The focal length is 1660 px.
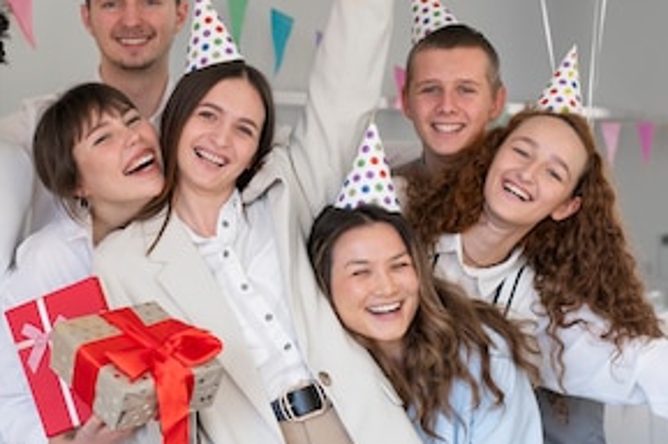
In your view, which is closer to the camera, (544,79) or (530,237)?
(530,237)

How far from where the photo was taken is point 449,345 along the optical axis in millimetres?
2565

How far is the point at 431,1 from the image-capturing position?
3369 millimetres

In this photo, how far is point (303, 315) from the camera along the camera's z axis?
2511 millimetres

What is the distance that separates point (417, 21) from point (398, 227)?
2.86 ft

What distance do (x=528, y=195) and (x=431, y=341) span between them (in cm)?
32

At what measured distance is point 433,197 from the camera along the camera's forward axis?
9.49 feet

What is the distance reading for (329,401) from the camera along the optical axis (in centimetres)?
250

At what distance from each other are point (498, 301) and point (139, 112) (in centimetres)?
68

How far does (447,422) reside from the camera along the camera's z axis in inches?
103

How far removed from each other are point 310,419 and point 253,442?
3.9 inches

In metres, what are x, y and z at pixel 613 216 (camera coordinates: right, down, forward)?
(0.47, -0.01, 2.85)

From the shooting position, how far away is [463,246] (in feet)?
9.26

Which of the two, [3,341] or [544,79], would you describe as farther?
[544,79]

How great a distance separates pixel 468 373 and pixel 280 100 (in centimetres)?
227

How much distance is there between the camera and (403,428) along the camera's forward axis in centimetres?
251

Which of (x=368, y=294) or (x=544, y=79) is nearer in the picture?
(x=368, y=294)

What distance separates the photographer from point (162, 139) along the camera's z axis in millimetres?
2565

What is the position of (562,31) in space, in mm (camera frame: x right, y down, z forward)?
(1002, -837, 7330)

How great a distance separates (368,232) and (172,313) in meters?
0.33

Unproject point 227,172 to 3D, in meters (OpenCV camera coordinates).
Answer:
(-0.16, -0.08, 2.50)
